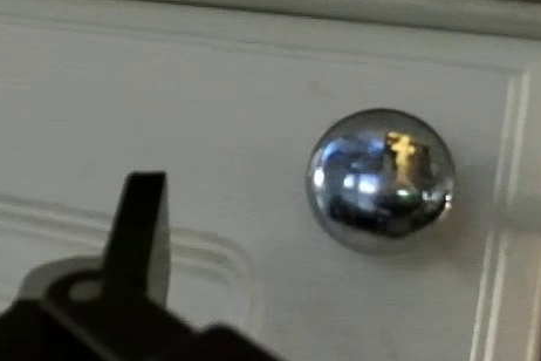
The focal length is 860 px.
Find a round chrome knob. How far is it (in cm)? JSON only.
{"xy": [379, 182], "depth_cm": 18.4}
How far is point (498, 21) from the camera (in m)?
0.207
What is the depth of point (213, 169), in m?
0.213
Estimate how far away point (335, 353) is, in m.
0.193
